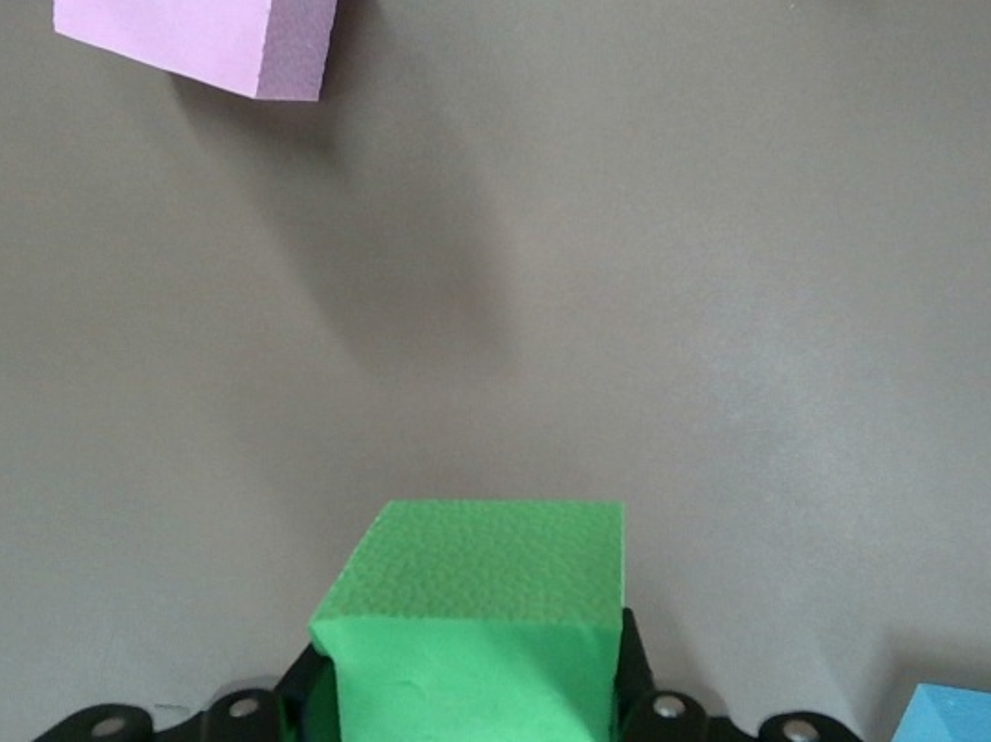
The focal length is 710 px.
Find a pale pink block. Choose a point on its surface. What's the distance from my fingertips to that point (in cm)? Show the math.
Where the fingertips would meet: at (481, 668), depth ≈ 16.4 cm
Pale pink block: at (233, 21), depth ≈ 20.4 cm
Forward = object depth - fingertip depth = 20.4 - 16.4 = 4.0 cm
Right of the fingertips ≈ -7.4 cm
Down from the fingertips ≈ -17.2 cm
Total distance = √(forward² + right² + down²) = √(4.0² + (-7.4)² + (-17.2)²) = 19.1 cm
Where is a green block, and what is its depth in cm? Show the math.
Pixel: (469, 621)
Opposite edges: (337, 666), (614, 666)
Apparent size = 614 - 337 = 277 px
True size ≈ 5.1 cm
Depth = focal length × true size / apparent size = 710 × 5.1 / 277 = 13.1 cm
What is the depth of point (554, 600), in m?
0.131
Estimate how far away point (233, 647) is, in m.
0.376
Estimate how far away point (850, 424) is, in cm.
30.2
